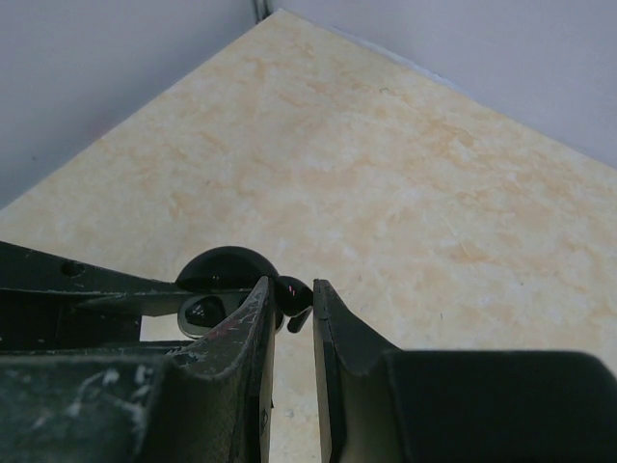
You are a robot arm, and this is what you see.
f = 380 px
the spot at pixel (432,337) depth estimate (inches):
17.1
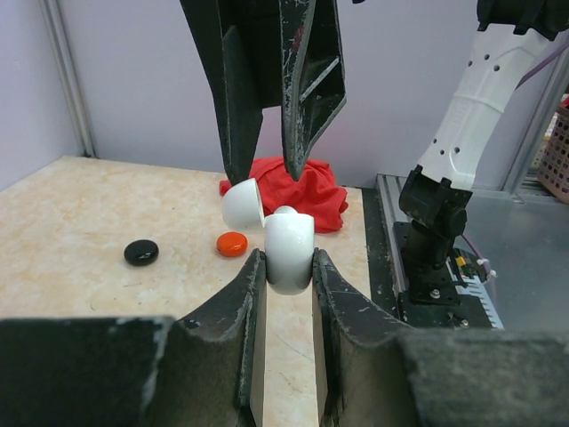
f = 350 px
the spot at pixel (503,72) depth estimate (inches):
15.5
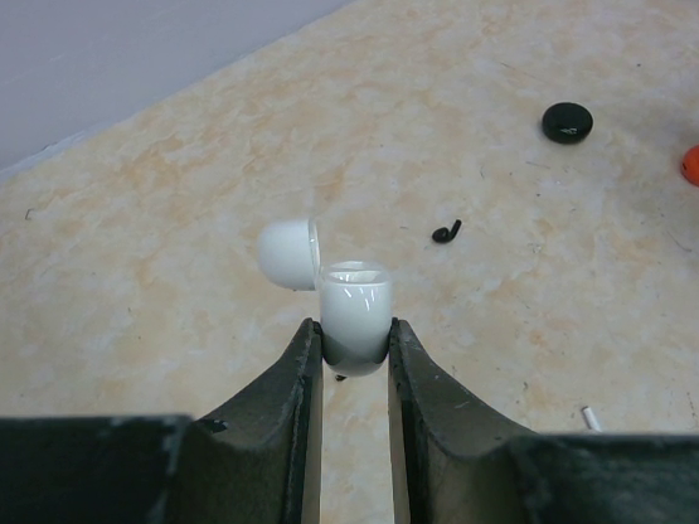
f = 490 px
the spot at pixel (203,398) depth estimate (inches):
15.1
